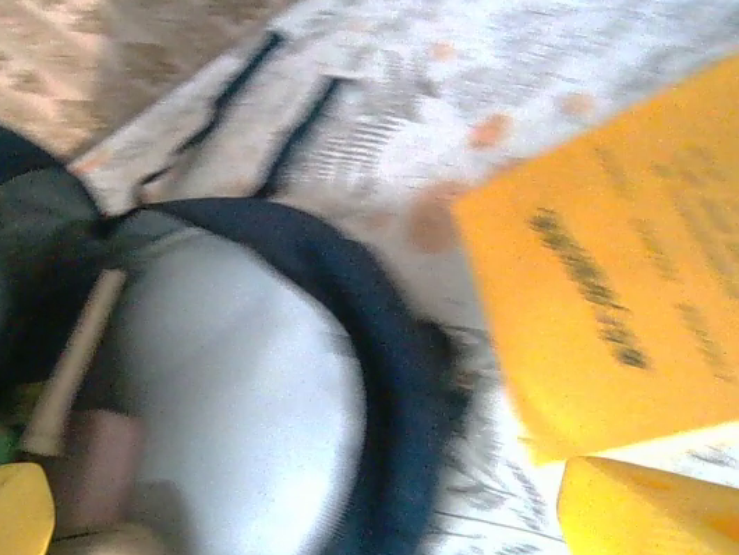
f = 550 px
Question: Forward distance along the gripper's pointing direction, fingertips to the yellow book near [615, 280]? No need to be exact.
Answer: It's 13 cm.

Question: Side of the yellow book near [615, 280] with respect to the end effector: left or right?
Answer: I'm going with right.

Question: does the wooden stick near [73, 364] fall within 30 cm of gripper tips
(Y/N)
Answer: Y.

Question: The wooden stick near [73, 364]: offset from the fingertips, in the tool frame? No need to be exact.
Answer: Go 11 cm left, 8 cm down and 16 cm forward.

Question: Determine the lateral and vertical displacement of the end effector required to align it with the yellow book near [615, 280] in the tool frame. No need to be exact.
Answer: To center the yellow book near [615, 280] on the tool axis, the gripper moves 13 cm right and 2 cm down.

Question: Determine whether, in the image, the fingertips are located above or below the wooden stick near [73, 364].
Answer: The fingertips appear below the wooden stick near [73, 364] in the image.

